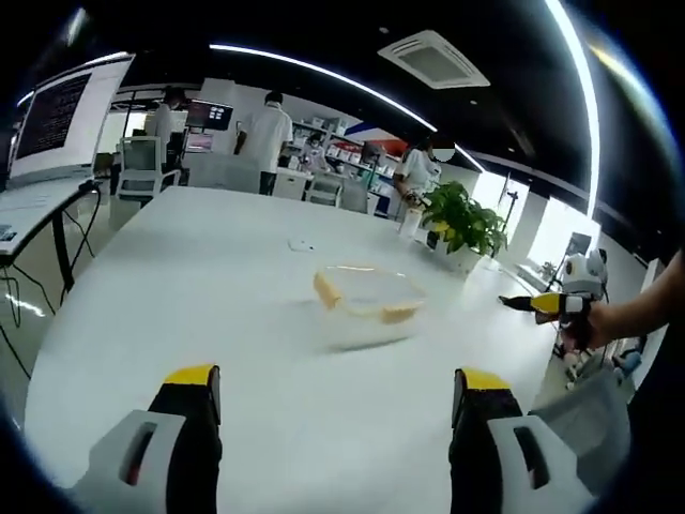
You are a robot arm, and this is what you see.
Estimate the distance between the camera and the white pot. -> ~30.8 inches
